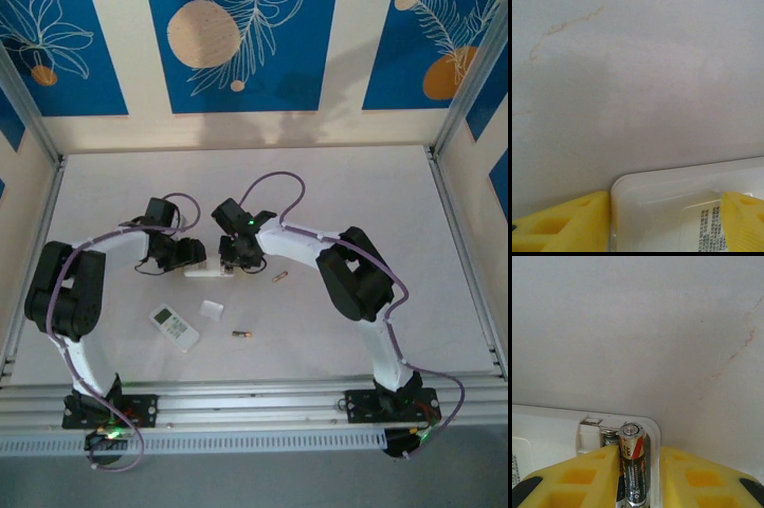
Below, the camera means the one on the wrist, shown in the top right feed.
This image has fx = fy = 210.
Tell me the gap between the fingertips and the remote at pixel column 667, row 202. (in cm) Roughly 0.7 cm.
